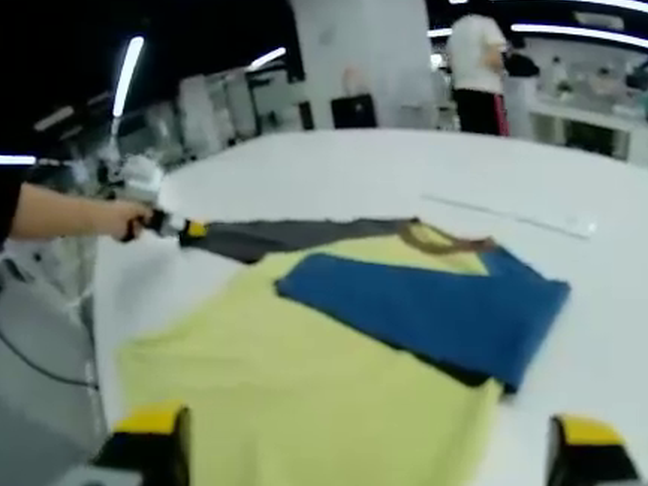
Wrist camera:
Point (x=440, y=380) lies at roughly 0.208 metres from the camera.
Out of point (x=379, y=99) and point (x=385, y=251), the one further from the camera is point (x=379, y=99).
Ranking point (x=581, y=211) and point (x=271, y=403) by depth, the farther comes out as point (x=581, y=211).
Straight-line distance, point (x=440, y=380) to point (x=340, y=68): 3.178 metres.
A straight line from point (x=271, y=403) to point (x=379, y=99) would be 2.893 metres long.
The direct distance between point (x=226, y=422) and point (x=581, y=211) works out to 0.567 metres.
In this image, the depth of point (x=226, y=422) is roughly 0.214 metres.
